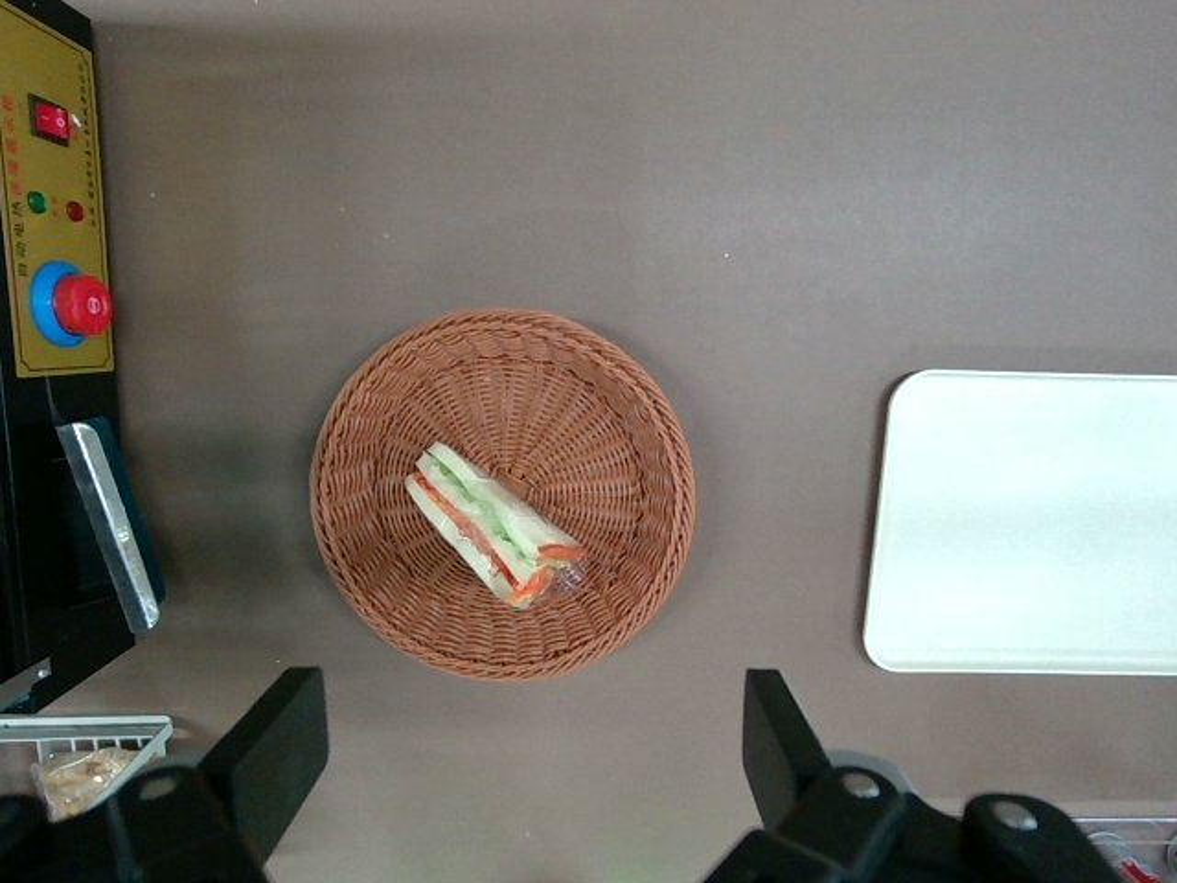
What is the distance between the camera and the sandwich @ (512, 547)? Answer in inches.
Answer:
19.2 in
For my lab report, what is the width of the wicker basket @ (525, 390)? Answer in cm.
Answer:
29.0 cm
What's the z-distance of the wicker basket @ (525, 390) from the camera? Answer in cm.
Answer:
56.6 cm
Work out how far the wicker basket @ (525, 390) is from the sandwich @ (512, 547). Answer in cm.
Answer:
13.7 cm
